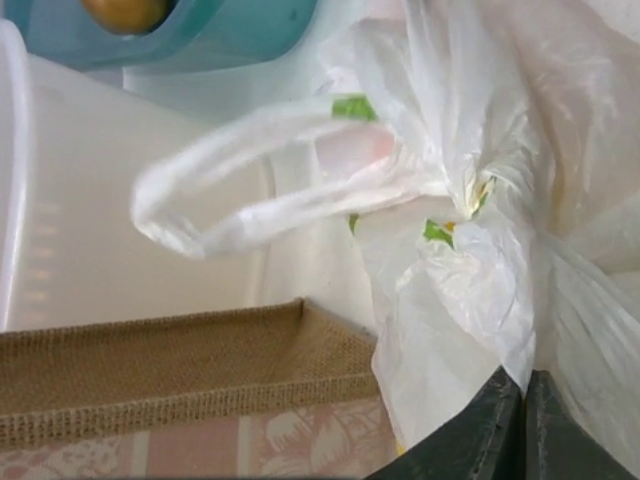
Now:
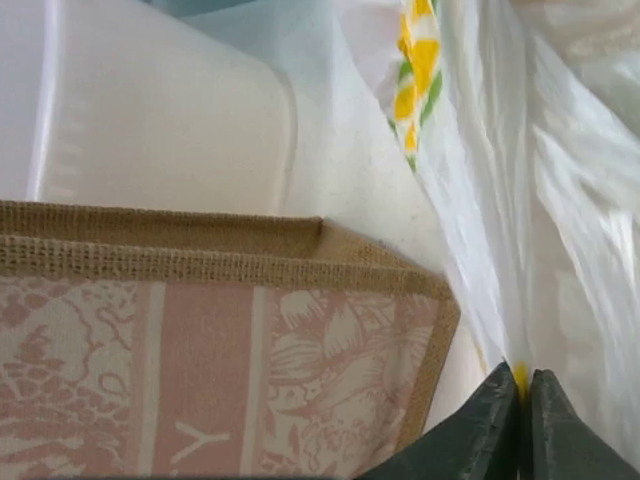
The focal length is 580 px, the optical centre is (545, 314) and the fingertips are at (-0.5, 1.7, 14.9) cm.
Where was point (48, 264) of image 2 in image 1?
[28, 436]
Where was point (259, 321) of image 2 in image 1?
[245, 450]
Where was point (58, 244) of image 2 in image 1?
[38, 416]
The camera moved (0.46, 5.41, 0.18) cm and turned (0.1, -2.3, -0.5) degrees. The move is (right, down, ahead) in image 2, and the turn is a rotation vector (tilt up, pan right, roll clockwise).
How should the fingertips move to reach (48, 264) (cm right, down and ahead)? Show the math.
Match in image 1: (28, 436)
Lens distortion: small
Without the rotation = (28, 436) rotated by (-0.1, 2.3, 0.5) degrees = (67, 429)
Parallax in y = 429 - 264 = 165 px
Pixels from centre = 429 - 314 = 115 px
Depth = (focal length * move down - pixels from centre * move ahead) / parallax = (580 * 5.41 - 115 * 0.18) / 165 = (3137.8 - 20.7) / 165 = 3117.1 / 165 = 18.9 cm
Right of the camera: about -16.5 cm
Down from the camera: about -1.7 cm
Offset = (right, down, depth) - fingertips = (-16.5, -1.7, 18.9) - (-0.5, 1.7, 14.9) = (-16.0, -3.4, 4.0) cm
Between the fingers? no
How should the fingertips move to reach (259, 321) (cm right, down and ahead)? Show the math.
Match in image 1: (245, 450)
Lens distortion: small
Without the rotation = (245, 450) rotated by (-0.1, 2.3, 0.5) degrees = (273, 446)
Parallax in y = 446 - 321 = 125 px
Pixels from centre = 446 - 314 = 132 px
Depth = (focal length * move down - pixels from centre * move ahead) / parallax = (580 * 5.41 - 132 * 0.18) / 125 = (3137.8 - 23.76) / 125 = 3114.04 / 125 = 24.9 cm
Right of the camera = (x - centre x) * depth / focal length = (259 - 545) * 24.9 / 580 = -12.3 cm
Down from the camera = (y - centre y) * depth / focal length = (321 - 314) * 24.9 / 580 = 0.3 cm
Offset = (right, down, depth) - fingertips = (-12.3, 0.3, 24.9) - (-0.5, 1.7, 14.9) = (-11.8, -1.4, 10.0) cm
Between the fingers? no
